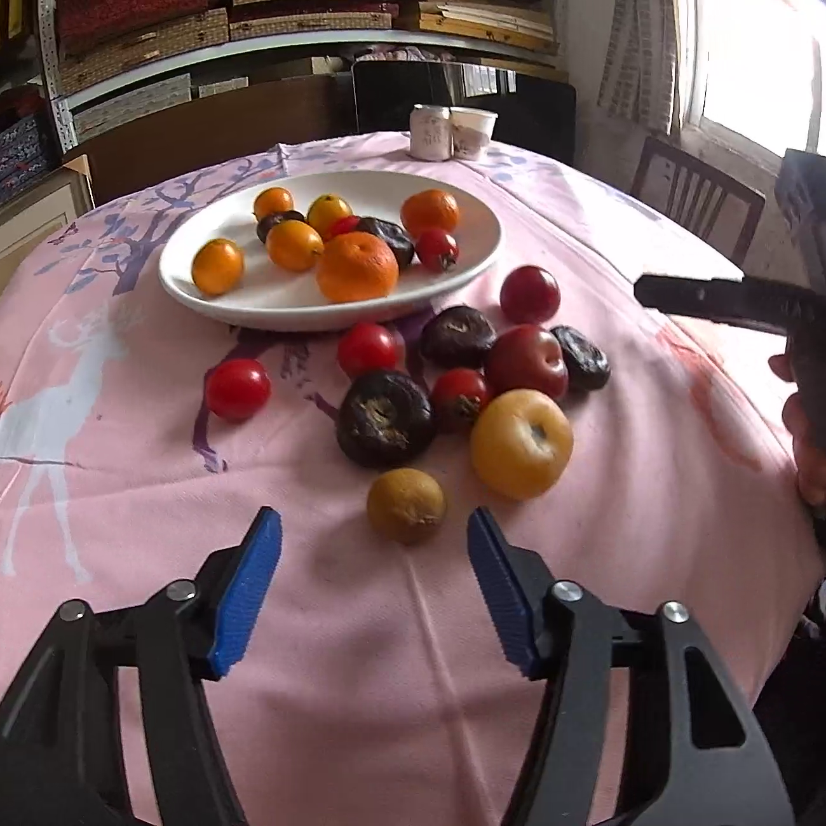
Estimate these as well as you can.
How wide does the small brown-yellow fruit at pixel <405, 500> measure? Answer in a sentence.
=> I'd put it at 2.8 centimeters.
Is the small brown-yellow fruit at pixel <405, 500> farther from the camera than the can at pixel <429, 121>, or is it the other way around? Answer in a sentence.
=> The can is further.
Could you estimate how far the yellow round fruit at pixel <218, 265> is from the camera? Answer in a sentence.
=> The camera is 22.6 centimeters from the yellow round fruit at pixel <218, 265>.
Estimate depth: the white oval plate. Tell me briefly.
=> About 24.3 centimeters from the camera.
